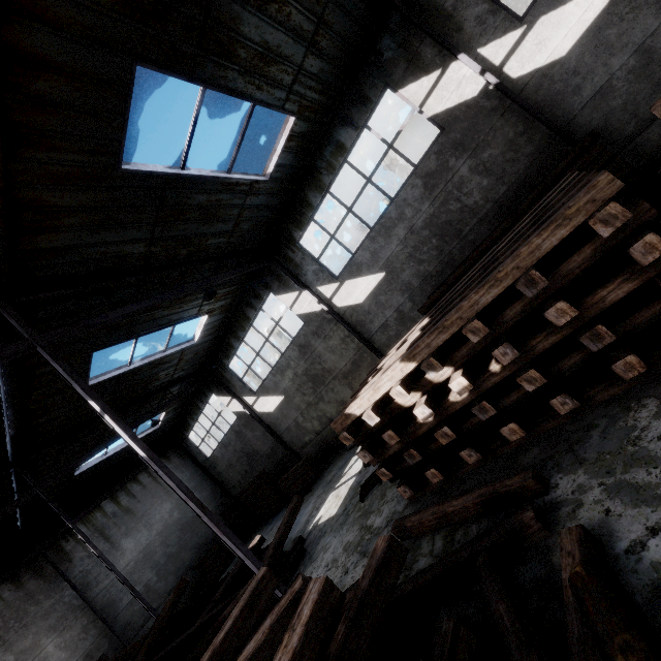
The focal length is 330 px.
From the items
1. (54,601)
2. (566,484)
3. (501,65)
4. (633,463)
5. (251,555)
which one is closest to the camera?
(633,463)

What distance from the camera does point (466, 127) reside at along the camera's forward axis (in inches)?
340

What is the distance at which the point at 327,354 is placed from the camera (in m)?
13.6

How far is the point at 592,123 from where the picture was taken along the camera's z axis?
24.8 ft

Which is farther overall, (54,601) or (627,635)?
(54,601)

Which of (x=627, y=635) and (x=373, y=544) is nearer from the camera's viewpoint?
(x=627, y=635)

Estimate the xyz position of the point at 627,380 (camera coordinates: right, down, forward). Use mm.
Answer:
(3443, 581, 3832)

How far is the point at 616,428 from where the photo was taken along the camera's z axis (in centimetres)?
359

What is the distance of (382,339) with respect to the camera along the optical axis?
40.0ft

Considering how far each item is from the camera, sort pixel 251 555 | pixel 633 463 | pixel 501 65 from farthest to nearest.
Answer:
pixel 501 65, pixel 251 555, pixel 633 463

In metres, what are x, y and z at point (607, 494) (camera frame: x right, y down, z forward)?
(2.61, 1.54, 3.11)

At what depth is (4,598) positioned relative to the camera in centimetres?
1438

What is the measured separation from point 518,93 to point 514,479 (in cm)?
878

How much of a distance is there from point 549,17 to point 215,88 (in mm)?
7404

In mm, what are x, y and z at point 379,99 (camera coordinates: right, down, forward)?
(1383, -6510, 9320)

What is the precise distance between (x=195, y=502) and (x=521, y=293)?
6.30 m

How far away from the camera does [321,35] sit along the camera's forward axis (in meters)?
7.69

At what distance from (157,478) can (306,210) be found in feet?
61.2

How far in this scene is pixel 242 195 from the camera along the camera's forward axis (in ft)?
32.1

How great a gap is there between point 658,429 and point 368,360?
9.82m

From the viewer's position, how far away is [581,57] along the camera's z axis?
285 inches

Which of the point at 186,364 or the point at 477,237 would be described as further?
the point at 186,364

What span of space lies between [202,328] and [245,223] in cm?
547
